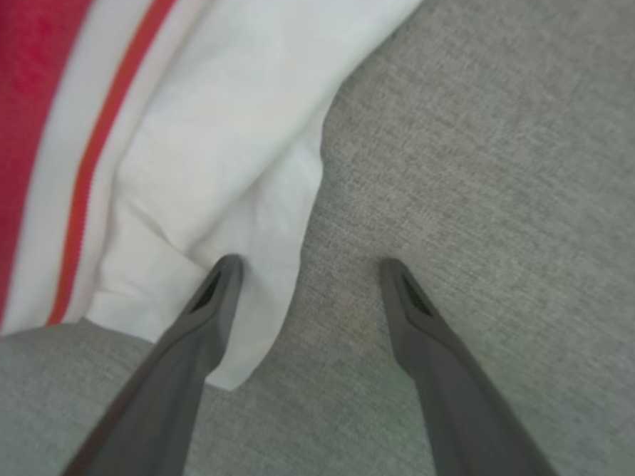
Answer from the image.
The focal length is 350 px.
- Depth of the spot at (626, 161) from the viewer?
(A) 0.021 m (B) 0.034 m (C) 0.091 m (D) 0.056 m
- (C)
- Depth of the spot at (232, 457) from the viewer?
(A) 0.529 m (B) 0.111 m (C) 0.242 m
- (B)
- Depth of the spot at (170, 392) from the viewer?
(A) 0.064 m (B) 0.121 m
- (A)
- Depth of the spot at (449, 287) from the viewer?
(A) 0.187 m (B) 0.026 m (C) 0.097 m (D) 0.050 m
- (C)
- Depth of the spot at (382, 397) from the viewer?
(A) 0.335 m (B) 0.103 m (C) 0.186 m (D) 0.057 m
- (B)
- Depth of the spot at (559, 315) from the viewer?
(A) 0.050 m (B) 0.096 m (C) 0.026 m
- (B)
